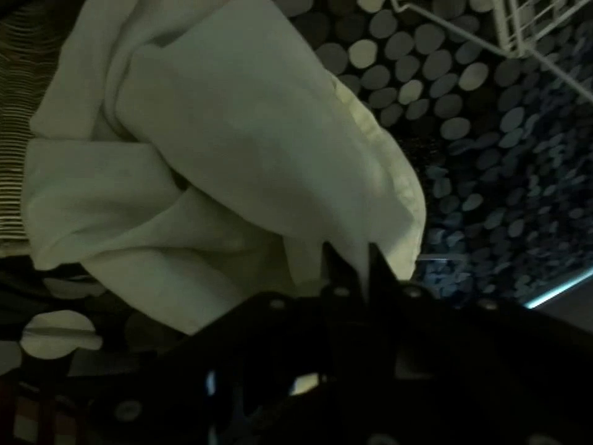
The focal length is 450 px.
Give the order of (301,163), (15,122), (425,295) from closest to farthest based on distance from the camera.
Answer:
(425,295) → (301,163) → (15,122)

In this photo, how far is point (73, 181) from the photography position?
17.9 cm

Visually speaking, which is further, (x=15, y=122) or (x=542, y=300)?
(x=542, y=300)

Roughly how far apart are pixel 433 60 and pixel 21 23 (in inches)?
21.52

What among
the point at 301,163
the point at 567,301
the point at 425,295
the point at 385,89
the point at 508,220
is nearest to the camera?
the point at 425,295

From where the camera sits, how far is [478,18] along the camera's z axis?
0.67 metres

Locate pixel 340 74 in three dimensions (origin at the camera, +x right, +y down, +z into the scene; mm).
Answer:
(62, -211, 654)

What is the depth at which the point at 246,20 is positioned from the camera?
186 millimetres

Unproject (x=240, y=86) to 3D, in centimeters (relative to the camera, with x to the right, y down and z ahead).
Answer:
(-2.3, -5.5, 18.2)

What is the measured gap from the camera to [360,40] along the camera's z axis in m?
0.63

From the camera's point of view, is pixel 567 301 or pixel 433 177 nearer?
pixel 433 177

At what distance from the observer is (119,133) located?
197mm

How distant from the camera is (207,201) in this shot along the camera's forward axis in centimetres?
19.0

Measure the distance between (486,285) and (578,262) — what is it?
0.26 meters

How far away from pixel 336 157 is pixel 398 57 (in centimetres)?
55.0

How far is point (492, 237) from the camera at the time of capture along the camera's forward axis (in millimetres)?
1011

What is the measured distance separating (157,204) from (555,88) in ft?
2.70

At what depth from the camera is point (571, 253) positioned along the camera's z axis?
1.15 m

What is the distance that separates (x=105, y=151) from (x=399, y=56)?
1.879 feet

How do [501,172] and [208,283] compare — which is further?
[501,172]

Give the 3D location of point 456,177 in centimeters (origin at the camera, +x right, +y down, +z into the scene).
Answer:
(29.3, -8.4, 86.0)

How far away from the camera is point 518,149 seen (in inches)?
34.16

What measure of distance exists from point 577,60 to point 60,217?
2.843ft
